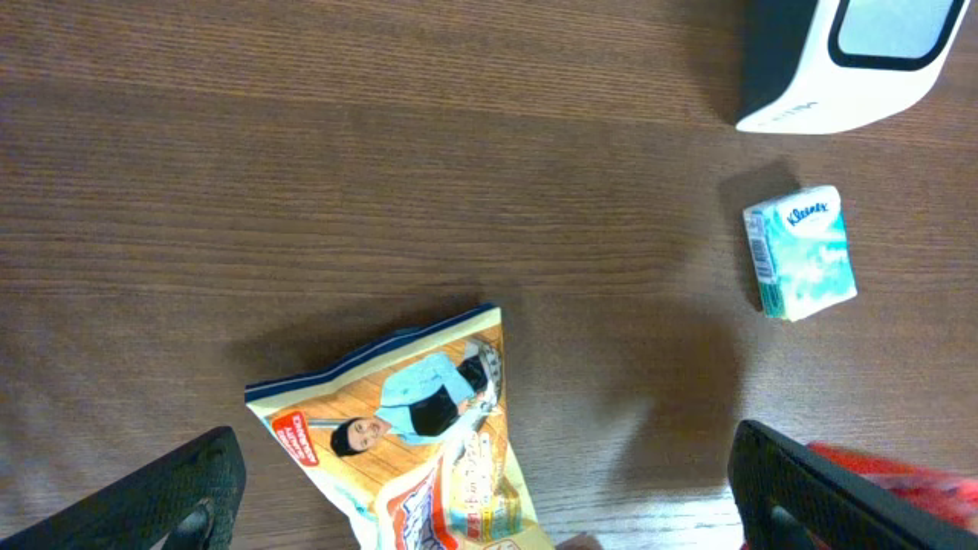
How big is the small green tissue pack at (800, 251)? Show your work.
Physical size ≈ 7.8 cm
Endpoints: (789, 194), (813, 314)
Size in the image = √((813 - 789)² + (314 - 194)²) = 122 px
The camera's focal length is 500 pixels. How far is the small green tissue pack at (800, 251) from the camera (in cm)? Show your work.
Depth = focal length × physical size / size in the image = 500 × 7.8 / 122 = 32.0 cm
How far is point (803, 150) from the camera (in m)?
0.33
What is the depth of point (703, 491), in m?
0.34
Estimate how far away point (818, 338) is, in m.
0.35
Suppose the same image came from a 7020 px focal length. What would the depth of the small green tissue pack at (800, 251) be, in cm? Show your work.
Depth = focal length × physical size / size in the image = 7020 × 7.8 / 122 = 448.8 cm
